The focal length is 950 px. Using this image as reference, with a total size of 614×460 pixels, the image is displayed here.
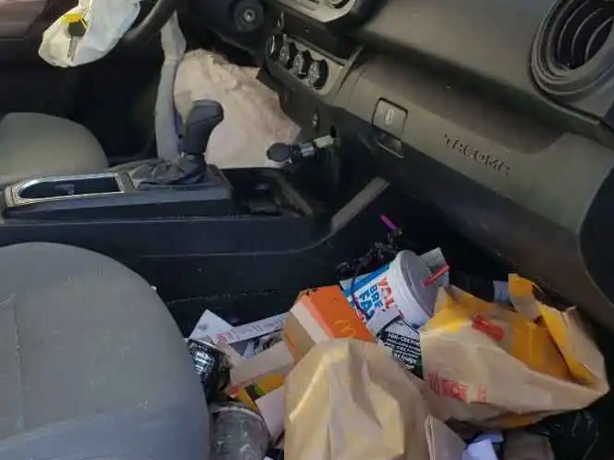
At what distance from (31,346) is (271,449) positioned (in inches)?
15.2

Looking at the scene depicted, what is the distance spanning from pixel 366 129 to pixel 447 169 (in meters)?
0.25

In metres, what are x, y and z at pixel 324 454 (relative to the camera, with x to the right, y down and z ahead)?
(0.02, 0.27, 1.14)

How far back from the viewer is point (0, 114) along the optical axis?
2190 millimetres

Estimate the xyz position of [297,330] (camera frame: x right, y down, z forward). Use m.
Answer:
(-0.02, 0.16, 1.49)

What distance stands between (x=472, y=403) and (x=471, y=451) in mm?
64

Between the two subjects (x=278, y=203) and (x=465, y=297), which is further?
(x=278, y=203)

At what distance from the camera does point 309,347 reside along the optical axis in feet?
4.83

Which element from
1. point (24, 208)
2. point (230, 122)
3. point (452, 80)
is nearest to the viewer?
point (452, 80)

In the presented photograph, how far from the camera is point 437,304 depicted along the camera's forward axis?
4.57 ft

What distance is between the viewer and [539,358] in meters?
1.23

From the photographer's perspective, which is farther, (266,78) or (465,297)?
(266,78)

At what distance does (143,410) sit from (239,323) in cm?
63

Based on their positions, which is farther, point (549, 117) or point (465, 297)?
point (465, 297)

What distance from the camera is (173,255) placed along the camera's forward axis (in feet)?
5.35

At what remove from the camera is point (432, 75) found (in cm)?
134

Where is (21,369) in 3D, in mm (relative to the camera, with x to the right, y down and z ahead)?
(-361, 178, 1173)

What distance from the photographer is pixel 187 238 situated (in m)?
1.63

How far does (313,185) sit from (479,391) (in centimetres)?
69

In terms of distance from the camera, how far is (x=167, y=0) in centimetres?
174

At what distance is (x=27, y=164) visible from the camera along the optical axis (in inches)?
71.5

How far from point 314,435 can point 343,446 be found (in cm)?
4

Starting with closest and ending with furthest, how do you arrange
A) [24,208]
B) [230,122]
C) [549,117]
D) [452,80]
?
[549,117] → [452,80] → [24,208] → [230,122]
